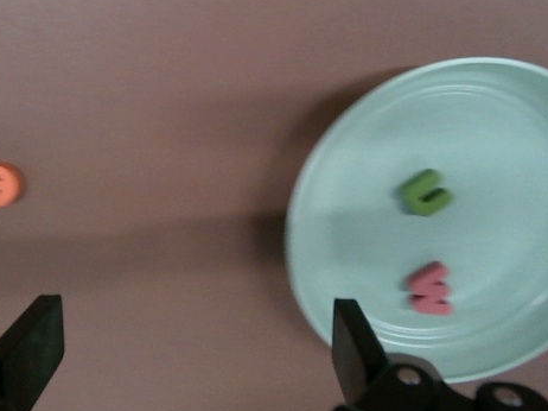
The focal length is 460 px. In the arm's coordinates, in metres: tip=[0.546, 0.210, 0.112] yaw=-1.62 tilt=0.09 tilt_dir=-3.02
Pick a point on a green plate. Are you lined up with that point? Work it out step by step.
Green plate: pixel (515, 138)
Going straight down, the gripper lands at: (209, 201)
Error right in the image ≈ 0.181 m
Error up in the image ≈ 0.036 m
Image right, in the arm's axes = (cos(yaw), sin(yaw)) = (cos(-1.62), sin(-1.62)) = (-0.049, -0.999)
Image up, in the arm's axes = (-sin(yaw), cos(yaw)) = (0.999, -0.049)
Move = error right × image right + error up × image up = 0.181 × (-0.049, -0.999) + 0.036 × (0.999, -0.049) = (0.027, -0.183) m
New position = tip + move = (0.546, 0.210) + (0.027, -0.183) = (0.573, 0.027) m
Distance to move = √(0.027² + (-0.183)²) = 0.185 m
Lined up (within 0.02 m)? 0.185 ≥ 0.02, so no
